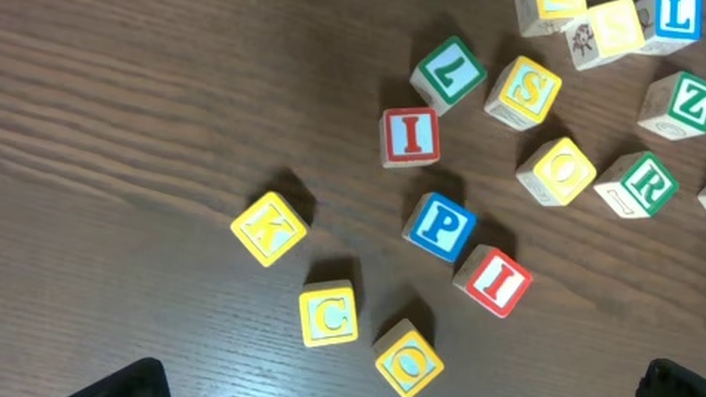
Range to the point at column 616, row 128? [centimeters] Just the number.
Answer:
30.2
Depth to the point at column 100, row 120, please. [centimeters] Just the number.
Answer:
29.2
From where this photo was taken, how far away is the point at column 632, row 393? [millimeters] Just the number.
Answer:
297
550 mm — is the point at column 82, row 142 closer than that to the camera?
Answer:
Yes.
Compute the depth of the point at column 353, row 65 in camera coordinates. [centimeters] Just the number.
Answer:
29.8
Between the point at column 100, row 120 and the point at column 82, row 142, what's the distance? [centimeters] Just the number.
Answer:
1.6
